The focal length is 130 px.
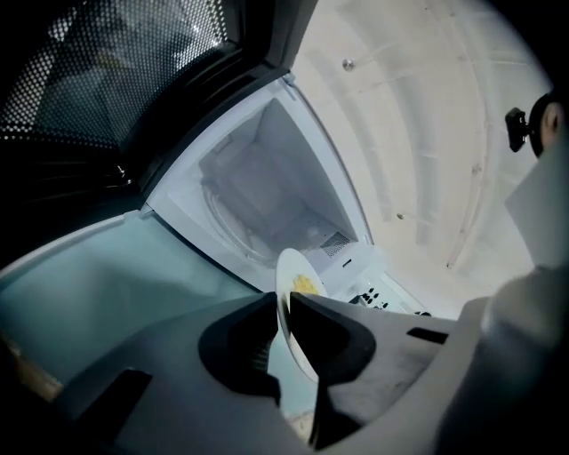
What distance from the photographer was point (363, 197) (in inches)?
178.69

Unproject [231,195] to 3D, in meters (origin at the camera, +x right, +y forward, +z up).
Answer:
(-0.169, 0.413, 0.102)

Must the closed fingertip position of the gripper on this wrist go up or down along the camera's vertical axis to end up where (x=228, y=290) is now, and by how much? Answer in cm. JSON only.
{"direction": "down", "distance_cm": 5.1}

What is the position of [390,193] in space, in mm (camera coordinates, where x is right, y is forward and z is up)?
(3141, 3258, 998)

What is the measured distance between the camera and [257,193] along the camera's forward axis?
43.2 cm

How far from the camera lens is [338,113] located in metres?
2.650

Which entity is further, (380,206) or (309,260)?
(380,206)

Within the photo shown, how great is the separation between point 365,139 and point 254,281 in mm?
3983

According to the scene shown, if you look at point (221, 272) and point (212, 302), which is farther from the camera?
point (221, 272)

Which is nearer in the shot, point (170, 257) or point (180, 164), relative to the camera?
point (180, 164)

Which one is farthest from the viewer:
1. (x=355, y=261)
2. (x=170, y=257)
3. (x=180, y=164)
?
(x=355, y=261)

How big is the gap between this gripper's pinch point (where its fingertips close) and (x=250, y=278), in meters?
0.136

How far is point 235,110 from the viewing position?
0.112 m

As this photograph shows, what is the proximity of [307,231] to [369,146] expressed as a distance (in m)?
3.809

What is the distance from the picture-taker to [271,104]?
0.435ft

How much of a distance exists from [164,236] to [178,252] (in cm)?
3.1

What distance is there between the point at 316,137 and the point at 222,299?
26.2 cm

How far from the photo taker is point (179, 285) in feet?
0.429

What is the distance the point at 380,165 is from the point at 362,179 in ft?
3.463

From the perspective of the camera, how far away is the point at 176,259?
152mm

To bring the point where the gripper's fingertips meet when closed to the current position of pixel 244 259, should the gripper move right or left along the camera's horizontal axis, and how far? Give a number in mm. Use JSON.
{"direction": "left", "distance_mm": 74}

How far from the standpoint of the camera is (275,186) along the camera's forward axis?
43.1 centimetres

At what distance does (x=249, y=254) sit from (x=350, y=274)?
21.3 centimetres

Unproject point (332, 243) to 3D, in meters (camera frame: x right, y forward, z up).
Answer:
(0.112, 0.294, -0.036)

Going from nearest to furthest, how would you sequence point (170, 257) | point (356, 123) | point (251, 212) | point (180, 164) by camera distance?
point (180, 164), point (170, 257), point (251, 212), point (356, 123)

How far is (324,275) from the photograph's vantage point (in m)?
0.265

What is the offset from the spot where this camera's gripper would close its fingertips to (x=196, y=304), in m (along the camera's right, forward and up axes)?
(-0.117, 0.025, -0.043)
